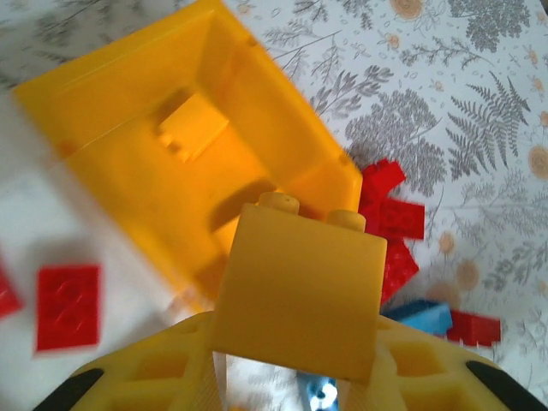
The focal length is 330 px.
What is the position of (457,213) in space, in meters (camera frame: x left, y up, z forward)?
(-0.179, -0.008, 0.329)

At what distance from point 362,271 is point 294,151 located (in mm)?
159

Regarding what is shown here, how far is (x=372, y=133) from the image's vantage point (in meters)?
0.307

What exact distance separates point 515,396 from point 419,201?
280mm

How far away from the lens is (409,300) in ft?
0.974

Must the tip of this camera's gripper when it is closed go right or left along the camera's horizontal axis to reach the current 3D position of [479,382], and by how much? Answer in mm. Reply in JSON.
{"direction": "right", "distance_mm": 33}

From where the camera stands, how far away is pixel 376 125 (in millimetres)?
310

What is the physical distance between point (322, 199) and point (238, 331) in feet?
0.573

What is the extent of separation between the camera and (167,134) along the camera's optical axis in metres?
0.226

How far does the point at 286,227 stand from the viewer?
2.91 inches

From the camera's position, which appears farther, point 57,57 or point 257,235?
point 57,57

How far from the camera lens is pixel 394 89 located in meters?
0.323

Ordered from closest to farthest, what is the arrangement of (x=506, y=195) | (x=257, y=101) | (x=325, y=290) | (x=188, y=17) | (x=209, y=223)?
1. (x=325, y=290)
2. (x=188, y=17)
3. (x=257, y=101)
4. (x=209, y=223)
5. (x=506, y=195)

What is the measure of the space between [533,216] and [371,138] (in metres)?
0.217

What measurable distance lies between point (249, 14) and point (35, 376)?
303mm

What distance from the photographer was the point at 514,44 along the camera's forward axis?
0.392 meters

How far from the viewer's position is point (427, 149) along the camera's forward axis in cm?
32.7

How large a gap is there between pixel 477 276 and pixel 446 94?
0.619 ft

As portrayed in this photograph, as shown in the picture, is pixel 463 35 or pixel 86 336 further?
pixel 463 35

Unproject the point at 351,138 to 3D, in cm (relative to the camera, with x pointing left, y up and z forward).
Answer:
(-6.7, 6.1, 29.9)

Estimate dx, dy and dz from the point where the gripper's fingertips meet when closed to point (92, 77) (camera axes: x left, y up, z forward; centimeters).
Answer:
(9.2, 9.7, 6.7)

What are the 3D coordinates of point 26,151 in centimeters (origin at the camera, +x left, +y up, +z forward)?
(16.2, 3.5, 21.3)

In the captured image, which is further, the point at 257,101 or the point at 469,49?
the point at 469,49

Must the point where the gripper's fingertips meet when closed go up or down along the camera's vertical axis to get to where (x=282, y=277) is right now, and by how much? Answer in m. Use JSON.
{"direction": "up", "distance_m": 0.019}

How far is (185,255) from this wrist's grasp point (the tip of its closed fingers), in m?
0.154

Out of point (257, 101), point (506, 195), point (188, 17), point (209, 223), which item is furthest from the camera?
point (506, 195)

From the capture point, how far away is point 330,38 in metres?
0.306
